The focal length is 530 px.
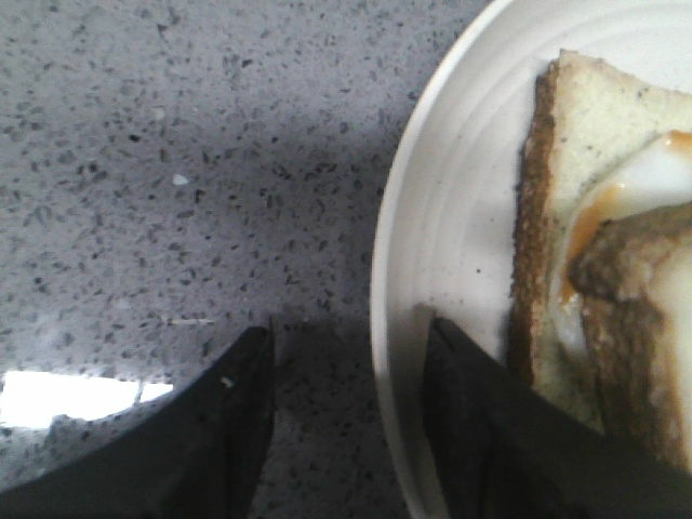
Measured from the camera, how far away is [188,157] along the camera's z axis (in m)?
0.132

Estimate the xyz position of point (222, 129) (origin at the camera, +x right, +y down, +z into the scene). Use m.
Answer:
(-0.032, -0.027, 0.134)

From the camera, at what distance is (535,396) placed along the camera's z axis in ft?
0.269

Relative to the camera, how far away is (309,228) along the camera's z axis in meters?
0.134

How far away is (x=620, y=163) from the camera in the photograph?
123mm

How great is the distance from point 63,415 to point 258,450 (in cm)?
5.1

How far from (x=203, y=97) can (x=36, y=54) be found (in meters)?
0.041

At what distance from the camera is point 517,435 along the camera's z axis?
0.071m

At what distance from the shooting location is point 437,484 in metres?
0.115

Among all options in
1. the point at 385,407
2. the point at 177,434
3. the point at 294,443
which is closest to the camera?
the point at 177,434

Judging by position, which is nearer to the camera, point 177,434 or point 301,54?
point 177,434

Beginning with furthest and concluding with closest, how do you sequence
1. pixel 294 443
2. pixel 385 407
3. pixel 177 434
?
pixel 294 443
pixel 385 407
pixel 177 434

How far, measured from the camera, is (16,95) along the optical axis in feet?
0.421

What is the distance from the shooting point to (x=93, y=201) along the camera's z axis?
5.02 inches

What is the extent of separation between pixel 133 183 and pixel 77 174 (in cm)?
1.3

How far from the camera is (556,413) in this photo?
0.077 meters

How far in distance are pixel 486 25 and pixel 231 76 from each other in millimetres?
63

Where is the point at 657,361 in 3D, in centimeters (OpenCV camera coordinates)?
(5.0, 2.0, 8.6)

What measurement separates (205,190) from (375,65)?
0.183 feet

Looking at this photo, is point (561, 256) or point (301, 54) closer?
point (561, 256)

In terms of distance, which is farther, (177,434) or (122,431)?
(122,431)

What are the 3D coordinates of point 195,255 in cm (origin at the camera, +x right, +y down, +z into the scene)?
(-3.7, 0.5, 12.9)
